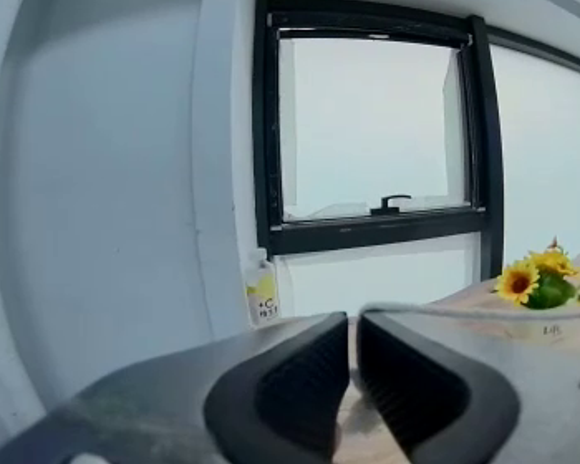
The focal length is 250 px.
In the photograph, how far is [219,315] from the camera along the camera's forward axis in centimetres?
59.0

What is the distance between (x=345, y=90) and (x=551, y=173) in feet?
3.64

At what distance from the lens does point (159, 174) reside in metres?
0.54

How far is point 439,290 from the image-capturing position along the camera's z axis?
944mm

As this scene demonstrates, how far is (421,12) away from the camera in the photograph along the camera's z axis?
0.65 m

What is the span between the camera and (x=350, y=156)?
0.87m

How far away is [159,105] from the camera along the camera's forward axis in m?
0.52

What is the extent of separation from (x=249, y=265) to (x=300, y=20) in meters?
0.83

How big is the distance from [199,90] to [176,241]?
1.112 feet

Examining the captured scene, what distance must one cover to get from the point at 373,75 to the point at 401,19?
0.26 meters

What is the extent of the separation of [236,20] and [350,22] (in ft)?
1.58

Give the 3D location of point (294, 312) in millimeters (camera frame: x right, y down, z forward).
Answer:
(10, 305, 961)

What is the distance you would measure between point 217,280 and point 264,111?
1.772ft

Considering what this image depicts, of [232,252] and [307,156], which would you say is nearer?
[232,252]

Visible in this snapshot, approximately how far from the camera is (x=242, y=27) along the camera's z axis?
54.1 centimetres

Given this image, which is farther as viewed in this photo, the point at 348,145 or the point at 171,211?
the point at 348,145

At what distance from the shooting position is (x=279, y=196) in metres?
0.83

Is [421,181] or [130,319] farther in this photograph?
[421,181]

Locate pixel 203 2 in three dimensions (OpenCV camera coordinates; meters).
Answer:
(-0.247, -0.540, 0.459)

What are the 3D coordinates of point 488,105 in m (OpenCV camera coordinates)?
(0.766, -0.480, 0.697)

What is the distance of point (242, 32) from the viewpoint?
55.1cm
